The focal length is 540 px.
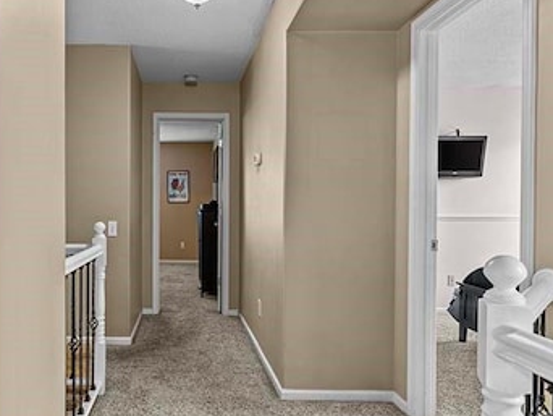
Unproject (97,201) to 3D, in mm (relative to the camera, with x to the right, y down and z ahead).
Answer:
(-1454, -54, 4220)

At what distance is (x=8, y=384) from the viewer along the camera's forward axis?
1.29 m

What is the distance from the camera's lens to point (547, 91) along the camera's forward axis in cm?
202

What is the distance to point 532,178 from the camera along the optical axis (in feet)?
6.89

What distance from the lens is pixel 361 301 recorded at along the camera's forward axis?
342 centimetres

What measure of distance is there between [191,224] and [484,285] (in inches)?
269

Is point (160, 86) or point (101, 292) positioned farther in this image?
point (160, 86)

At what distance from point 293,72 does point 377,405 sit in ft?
6.71

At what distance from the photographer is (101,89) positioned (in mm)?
4246

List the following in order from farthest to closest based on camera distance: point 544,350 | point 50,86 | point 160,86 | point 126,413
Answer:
point 160,86 → point 126,413 → point 50,86 → point 544,350

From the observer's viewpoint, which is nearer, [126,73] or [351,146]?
[351,146]

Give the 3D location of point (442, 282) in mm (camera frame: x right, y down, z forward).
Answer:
(1866, 871, 6690)

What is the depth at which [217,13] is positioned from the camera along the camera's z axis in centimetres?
378

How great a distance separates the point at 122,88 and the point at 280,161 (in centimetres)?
162

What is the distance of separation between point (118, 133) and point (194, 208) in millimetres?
6403

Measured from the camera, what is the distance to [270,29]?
12.6 feet

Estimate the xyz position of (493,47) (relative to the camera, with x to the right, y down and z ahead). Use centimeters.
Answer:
(177, -133, 496)

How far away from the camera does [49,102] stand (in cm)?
167

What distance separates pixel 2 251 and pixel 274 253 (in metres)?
2.61

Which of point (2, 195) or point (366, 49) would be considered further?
point (366, 49)

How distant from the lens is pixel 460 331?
5.21m

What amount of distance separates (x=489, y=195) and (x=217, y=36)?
3.99 meters

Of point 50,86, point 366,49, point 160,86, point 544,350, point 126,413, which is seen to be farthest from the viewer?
point 160,86
